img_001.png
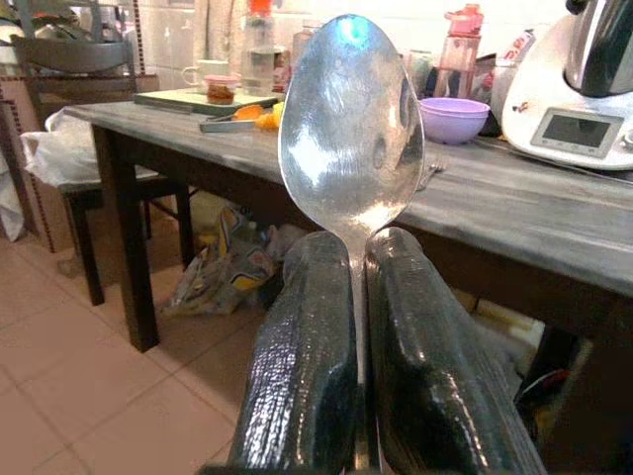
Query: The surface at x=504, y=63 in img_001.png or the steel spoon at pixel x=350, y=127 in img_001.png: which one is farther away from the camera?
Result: The surface at x=504, y=63 in img_001.png
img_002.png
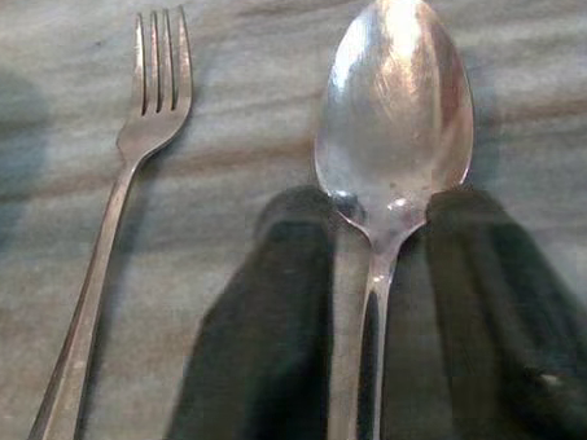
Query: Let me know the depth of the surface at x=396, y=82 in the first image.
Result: Around 11.5cm
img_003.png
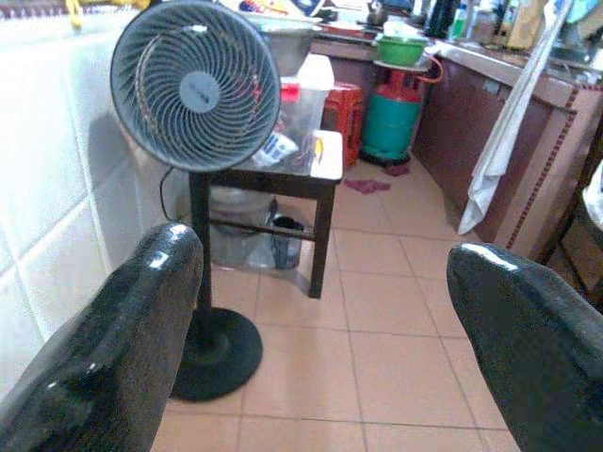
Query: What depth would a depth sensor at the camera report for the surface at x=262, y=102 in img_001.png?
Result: Around 102.3cm
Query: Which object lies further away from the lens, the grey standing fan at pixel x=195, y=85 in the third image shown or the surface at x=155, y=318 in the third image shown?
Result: The grey standing fan at pixel x=195, y=85 in the third image shown
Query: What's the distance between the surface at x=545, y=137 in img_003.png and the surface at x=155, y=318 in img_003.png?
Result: Around 142.2cm
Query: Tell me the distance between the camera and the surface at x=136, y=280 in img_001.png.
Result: Around 107.1cm
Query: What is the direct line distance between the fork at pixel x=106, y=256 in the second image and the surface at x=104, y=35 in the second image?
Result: Around 12.1cm
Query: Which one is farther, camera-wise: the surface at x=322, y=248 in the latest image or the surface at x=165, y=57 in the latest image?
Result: The surface at x=322, y=248 in the latest image
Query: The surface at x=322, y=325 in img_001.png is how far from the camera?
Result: Around 6.2cm
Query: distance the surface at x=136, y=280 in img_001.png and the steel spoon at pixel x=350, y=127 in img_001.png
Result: Around 108.8cm
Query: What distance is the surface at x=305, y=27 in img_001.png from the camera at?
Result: Around 119.9cm
